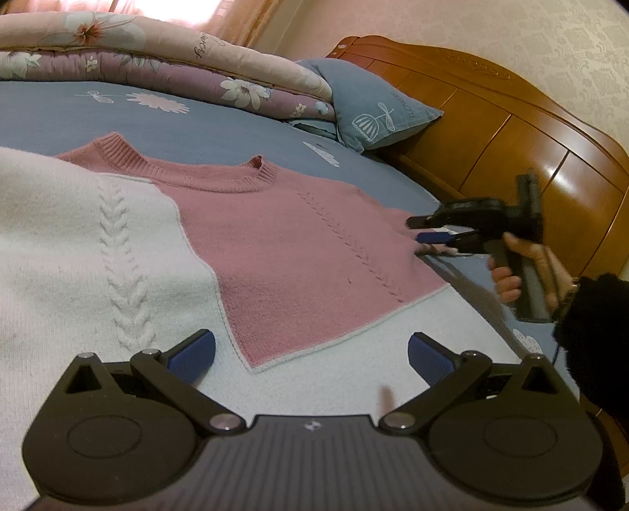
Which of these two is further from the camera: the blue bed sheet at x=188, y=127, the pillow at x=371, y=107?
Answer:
pillow
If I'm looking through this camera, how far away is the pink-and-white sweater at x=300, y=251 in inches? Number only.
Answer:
10.1
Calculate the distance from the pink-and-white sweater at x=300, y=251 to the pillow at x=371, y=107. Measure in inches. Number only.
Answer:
35.2
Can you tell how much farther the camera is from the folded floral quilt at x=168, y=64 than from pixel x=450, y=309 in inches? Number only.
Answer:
11.8
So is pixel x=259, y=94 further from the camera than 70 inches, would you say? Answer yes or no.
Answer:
no
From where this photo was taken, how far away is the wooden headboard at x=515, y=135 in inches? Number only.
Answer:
31.9
